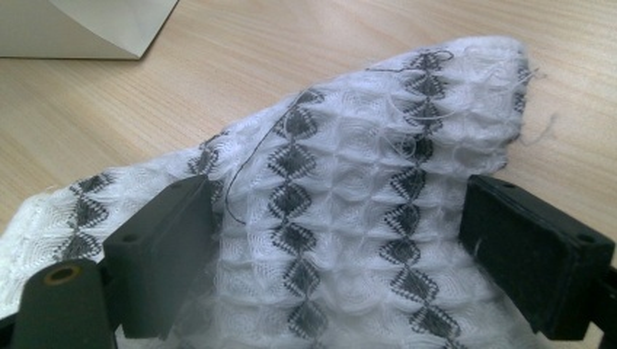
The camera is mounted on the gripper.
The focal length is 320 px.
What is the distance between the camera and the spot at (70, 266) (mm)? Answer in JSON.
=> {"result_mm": 57}
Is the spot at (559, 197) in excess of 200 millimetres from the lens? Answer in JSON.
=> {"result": false}
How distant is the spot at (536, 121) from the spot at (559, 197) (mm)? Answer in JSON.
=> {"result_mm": 33}
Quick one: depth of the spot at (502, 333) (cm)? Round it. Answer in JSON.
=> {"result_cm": 7}
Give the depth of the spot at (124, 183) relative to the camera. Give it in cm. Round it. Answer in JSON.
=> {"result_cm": 9}
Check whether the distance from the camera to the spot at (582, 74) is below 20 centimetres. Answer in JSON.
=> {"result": true}
